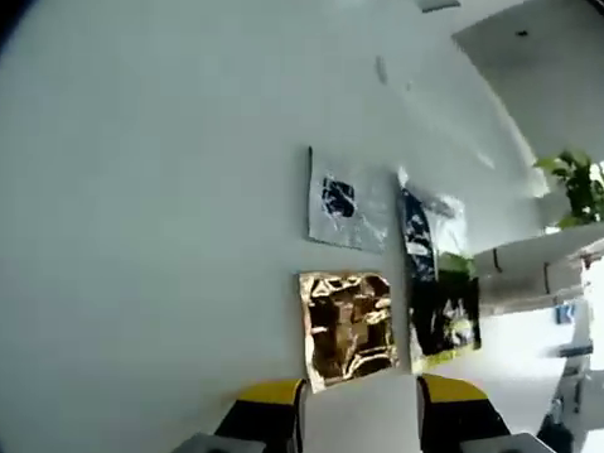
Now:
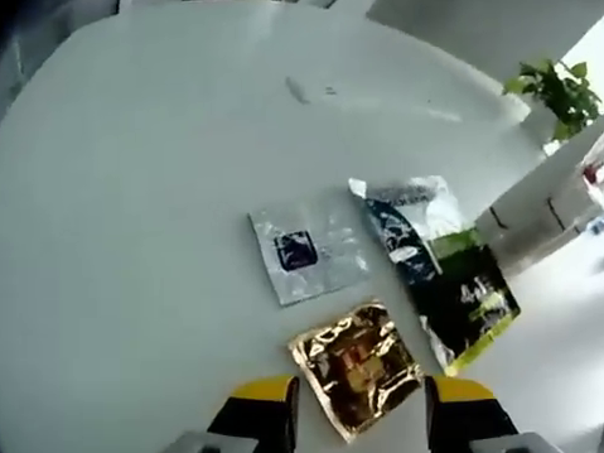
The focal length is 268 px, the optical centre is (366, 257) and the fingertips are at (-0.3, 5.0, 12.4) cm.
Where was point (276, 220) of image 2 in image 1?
[331, 165]
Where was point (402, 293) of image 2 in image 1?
[402, 281]
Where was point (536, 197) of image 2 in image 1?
[535, 258]
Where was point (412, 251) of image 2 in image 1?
[423, 251]
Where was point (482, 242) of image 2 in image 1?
[473, 274]
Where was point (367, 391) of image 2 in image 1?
[346, 351]
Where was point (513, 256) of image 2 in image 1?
[494, 298]
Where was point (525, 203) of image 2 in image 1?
[523, 258]
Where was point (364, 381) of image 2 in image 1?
[348, 341]
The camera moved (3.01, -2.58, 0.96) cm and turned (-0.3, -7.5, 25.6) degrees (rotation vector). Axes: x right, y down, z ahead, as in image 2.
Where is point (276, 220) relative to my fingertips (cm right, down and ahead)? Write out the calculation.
Match in image 1: (331, 165)
Lens distortion: small
Corrected for the turn = (331, 165) rotated by (0.3, 7.5, -25.6) degrees = (329, 181)
Disparity in x = 329 − 276 = 53 px
Pixels from centre = 329 − 366 = -37 px
Depth = (focal length × move right − pixels from centre × move ahead) ÷ disparity = (268 × 3.01 − (-37) × 0.96) ÷ 53 = (806.68 − (-35.52)) ÷ 53 = 842.2 ÷ 53 = 15.9 cm
Right of the camera ≈ -5.6 cm
Down from the camera ≈ -2.3 cm
Offset = (right, down, depth) − fingertips = (-5.6, -2.3, 15.9) − (-0.3, 5.0, 12.4) = (-5.3, -7.3, 3.5) cm
Between the fingers? no
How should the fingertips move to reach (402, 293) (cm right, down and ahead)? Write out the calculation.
Match in image 1: (402, 281)
Lens distortion: small
Corrected for the turn = (402, 281) rotated by (0.3, 7.5, -25.6) degrees = (444, 254)
Disparity in x = 444 − 402 = 42 px
Pixels from centre = 444 − 366 = 78 px
Depth = (focal length × move right − pixels from centre × move ahead) ÷ disparity = (268 × 3.01 − 78 × 0.96) ÷ 42 = (806.68 − 74.88) ÷ 42 = 731.8 ÷ 42 = 17.4 cm
Right of the camera = (x − centre x) × depth ÷ focal length = (402 − 366) × 17.4 ÷ 268 = 2.3 cm
Down from the camera = (y − centre y) × depth ÷ focal length = (293 − 257) × 17.4 ÷ 268 = 2.3 cm
Offset = (right, down, depth) − fingertips = (2.3, 2.3, 17.4) − (-0.3, 5.0, 12.4) = (2.6, -2.7, 5.0) cm
Between the fingers? no
